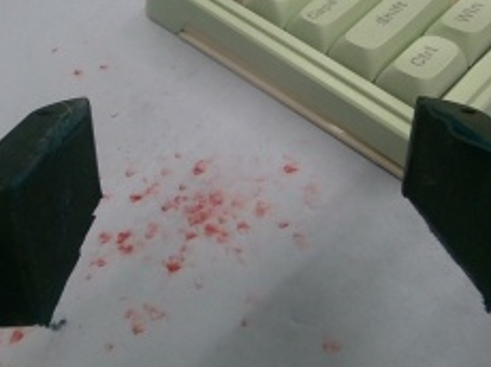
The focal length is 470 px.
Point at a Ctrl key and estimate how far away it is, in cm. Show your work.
Location: (428, 67)
Edge pixels: (398, 96), (451, 44)
Span in the image = √((451 - 398)² + (96 - 44)²) = 74 px
True span ≈ 2.2 cm
Distance = focal length · true span / span in the image = 470 · 2.2 / 74 = 14.0 cm
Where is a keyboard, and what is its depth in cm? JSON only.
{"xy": [368, 3], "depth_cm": 15.5}
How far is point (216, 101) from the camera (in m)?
0.182
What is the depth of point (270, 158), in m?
0.162
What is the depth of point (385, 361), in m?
0.120
